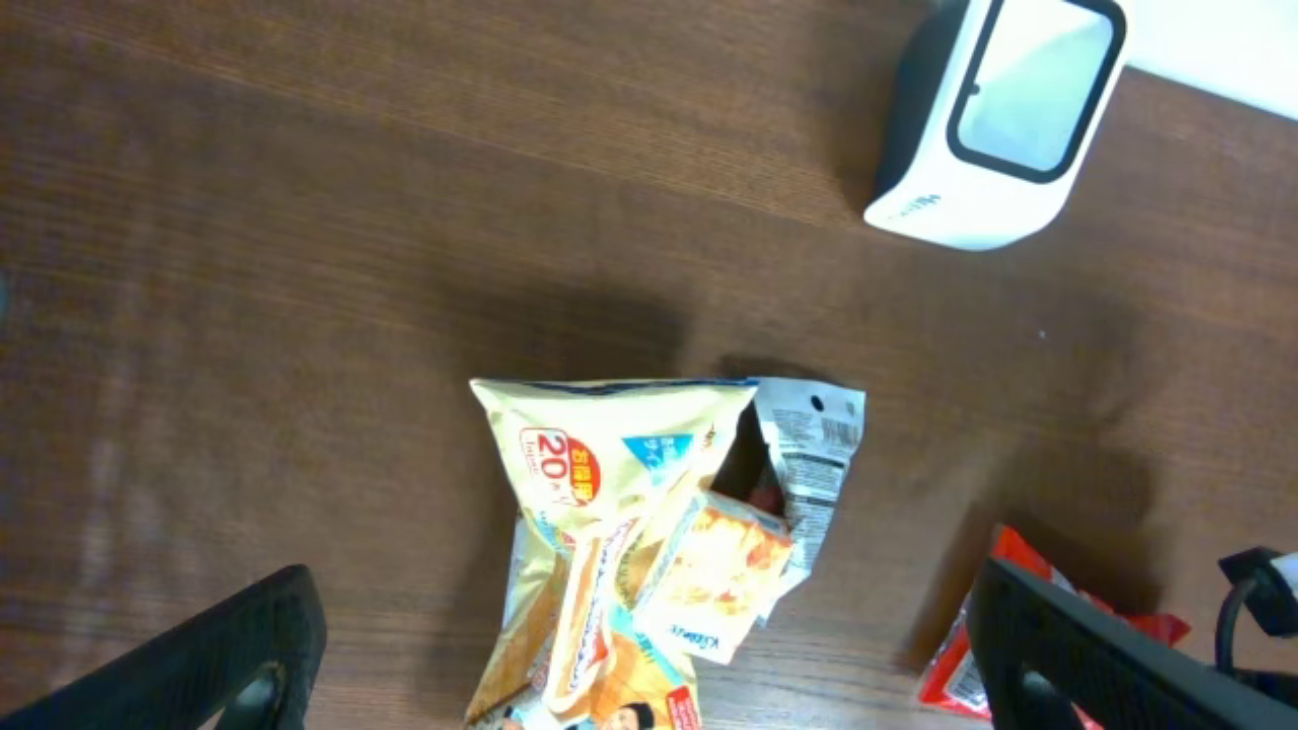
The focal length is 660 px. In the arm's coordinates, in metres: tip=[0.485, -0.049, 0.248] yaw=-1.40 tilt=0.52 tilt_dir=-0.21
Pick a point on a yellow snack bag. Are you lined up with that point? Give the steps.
Yellow snack bag: at (615, 445)
Spot straight below the gripper: (557, 457)
Offset right in the picture ≈ 0.025 m
Offset up in the picture ≈ 0.005 m
Picture right, in the arm's axes = (cos(yaw), sin(yaw)) = (cos(-1.40), sin(-1.40)) = (0.170, -0.985)
Picture up, in the arm's axes = (-sin(yaw), cos(yaw)) = (0.985, 0.170)
Move = offset right × picture right + offset up × picture up = 0.025 × (0.170, -0.985) + 0.005 × (0.985, 0.170) = (0.009, -0.024) m
Target = tip + move = (0.485, -0.049) + (0.009, -0.024) = (0.494, -0.073) m
Length of the move = √(0.009² + (-0.024)²) = 0.026 m
Lined up (within 0.02 m)? 0.026 ≥ 0.02, so no
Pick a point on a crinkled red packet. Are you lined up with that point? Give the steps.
Crinkled red packet: at (954, 682)
Spot straight below the gripper: (557, 457)
Offset right in the picture ≈ 0.235 m
Offset up in the picture ≈ -0.141 m
Picture right, in the arm's axes = (cos(yaw), sin(yaw)) = (cos(-1.40), sin(-1.40)) = (0.170, -0.985)
Picture up, in the arm's axes = (-sin(yaw), cos(yaw)) = (0.985, 0.170)
Move = offset right × picture right + offset up × picture up = 0.235 × (0.170, -0.985) + (-0.141) × (0.985, 0.170) = (-0.099, -0.255) m
Target = tip + move = (0.485, -0.049) + (-0.099, -0.255) = (0.386, -0.304) m
Length of the move = √((-0.099)² + (-0.255)²) = 0.274 m
Lined up (within 0.02 m)? 0.274 ≥ 0.02, so no
